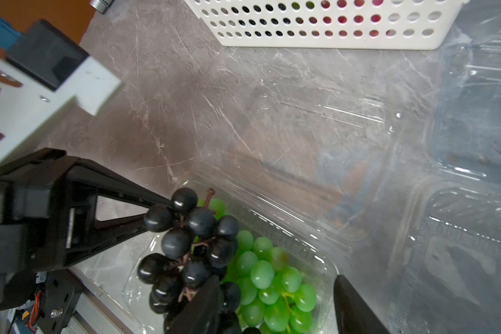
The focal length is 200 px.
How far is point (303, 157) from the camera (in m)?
0.22
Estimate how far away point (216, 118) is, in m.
0.27
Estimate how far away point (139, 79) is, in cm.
35.4
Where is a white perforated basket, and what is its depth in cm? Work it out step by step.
Location: (311, 24)
Edge pixels: (206, 24), (451, 24)
Size in the image = 451 - 206 = 245 px
Real size: about 26.5 cm
Depth = focal length * real size / size in the image = 200 * 26.5 / 245 = 21.6 cm
